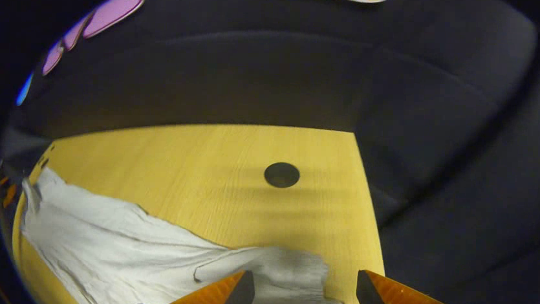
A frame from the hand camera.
[request] What depth does the camera see pixel x=288, y=196 at?
(A) 28 cm (B) 40 cm
[reply] (A)
[request] please estimate depth for pixel x=163, y=249
(A) 21 cm (B) 30 cm
[reply] (A)
[request] the camera and pixel x=401, y=290 less than 14 cm apart?
(A) Yes (B) No
[reply] (A)
[request] depth from camera for pixel x=415, y=153
(A) 22 cm (B) 33 cm (C) 15 cm
[reply] (B)
[request] Answer this for the image: pixel x=471, y=206 closer to the camera than pixel x=322, y=287?
(A) No (B) Yes
[reply] (A)
[request] How far is pixel x=194, y=73 from me, looking through this camera?
(A) 20 cm (B) 43 cm (C) 29 cm (D) 14 cm
[reply] (C)
